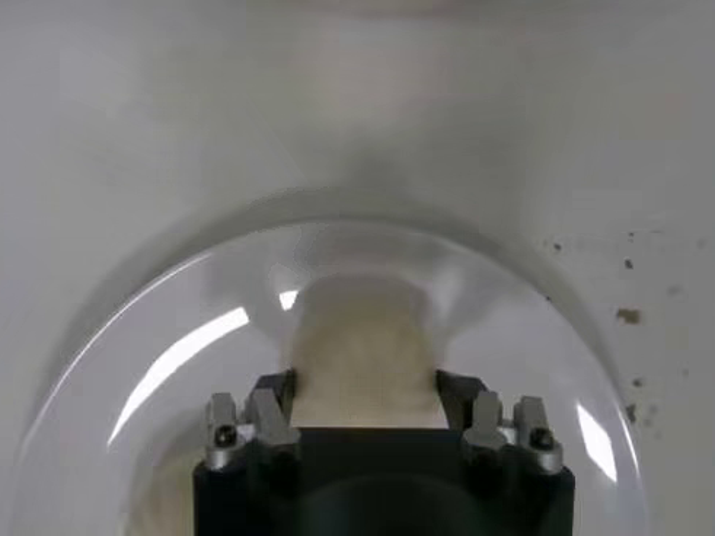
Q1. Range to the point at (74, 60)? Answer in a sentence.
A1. As far as I can tell, the point at (74, 60) is 0.246 m from the camera.

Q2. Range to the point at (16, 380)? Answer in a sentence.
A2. As far as I can tell, the point at (16, 380) is 0.240 m from the camera.

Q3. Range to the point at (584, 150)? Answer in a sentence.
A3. As far as I can tell, the point at (584, 150) is 0.276 m from the camera.

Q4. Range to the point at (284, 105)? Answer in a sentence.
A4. As far as I can tell, the point at (284, 105) is 0.257 m from the camera.

